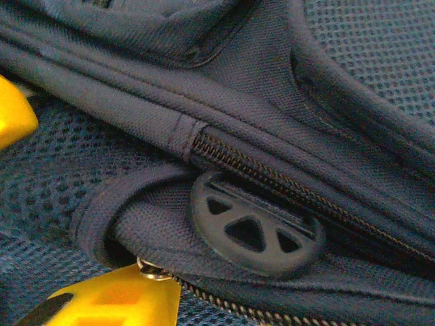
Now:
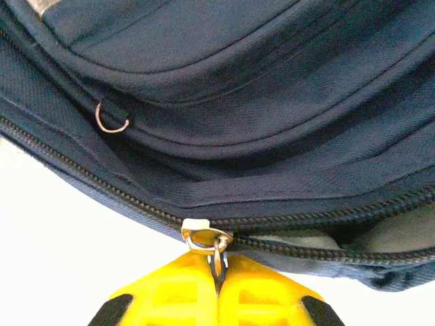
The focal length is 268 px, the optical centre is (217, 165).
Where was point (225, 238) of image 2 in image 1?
moved
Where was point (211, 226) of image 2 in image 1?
moved
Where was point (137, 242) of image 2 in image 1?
out of view
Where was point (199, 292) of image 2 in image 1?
on the gripper
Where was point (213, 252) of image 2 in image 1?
moved
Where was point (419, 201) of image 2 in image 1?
out of view
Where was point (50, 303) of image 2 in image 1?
out of view
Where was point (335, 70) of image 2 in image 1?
out of view
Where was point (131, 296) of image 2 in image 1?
on the gripper
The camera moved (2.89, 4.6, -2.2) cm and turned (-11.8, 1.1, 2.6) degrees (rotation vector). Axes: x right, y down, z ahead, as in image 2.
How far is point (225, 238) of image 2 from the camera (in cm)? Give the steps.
Same point in image 1: it moved, so can't triangulate
Depth: about 8.4 cm
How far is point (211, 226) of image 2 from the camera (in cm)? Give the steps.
Same point in image 1: it moved, so can't triangulate
Depth: about 8.4 cm
